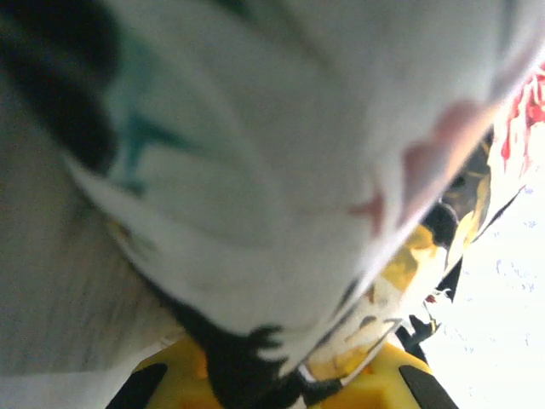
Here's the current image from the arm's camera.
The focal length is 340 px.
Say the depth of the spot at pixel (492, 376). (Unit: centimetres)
about 40.5 cm
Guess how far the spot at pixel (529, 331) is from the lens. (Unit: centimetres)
about 36.3 cm
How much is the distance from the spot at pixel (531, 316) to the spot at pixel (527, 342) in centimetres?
about 3.5 cm
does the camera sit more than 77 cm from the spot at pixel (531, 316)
no
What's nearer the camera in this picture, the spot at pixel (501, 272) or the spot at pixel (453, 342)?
the spot at pixel (501, 272)
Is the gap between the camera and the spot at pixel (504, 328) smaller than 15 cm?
no
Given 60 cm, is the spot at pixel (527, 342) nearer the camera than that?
yes
